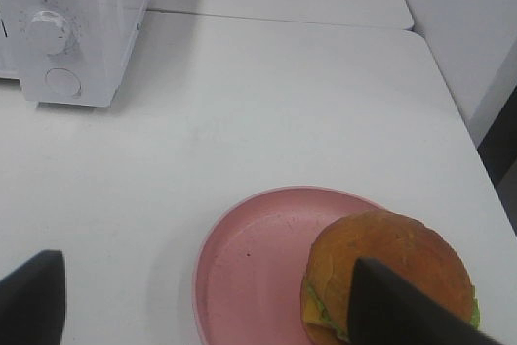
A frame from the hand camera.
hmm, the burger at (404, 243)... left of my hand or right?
Right

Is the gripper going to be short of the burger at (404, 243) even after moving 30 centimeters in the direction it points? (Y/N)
N

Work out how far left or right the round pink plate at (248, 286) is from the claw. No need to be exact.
3 centimeters right

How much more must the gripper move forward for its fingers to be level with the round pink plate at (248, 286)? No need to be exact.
22 centimeters

